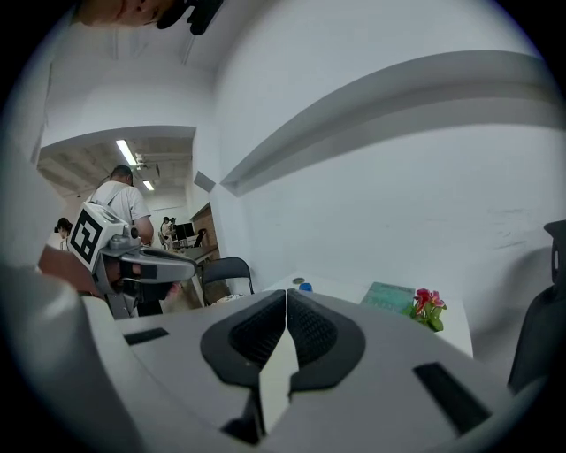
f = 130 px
(1) From the camera, how far is the spot at pixel 217,286?
Solution: Approx. 2.13 m
(2) From the camera, how far is the spot at pixel 316,255?
Solution: Approx. 0.68 m
(3) From the camera, how far is the spot at pixel 381,276?
Solution: Approx. 0.45 m
(4) From the camera, how far is the spot at pixel 164,210?
Solution: Approx. 4.29 m
(5) From the camera, how far is the spot at pixel 179,210?
Solution: Approx. 4.66 m
(6) From the camera, how far is the spot at pixel 243,251?
Solution: Approx. 1.29 m
(7) the depth at the spot at pixel 246,175?
Solution: Approx. 1.04 m
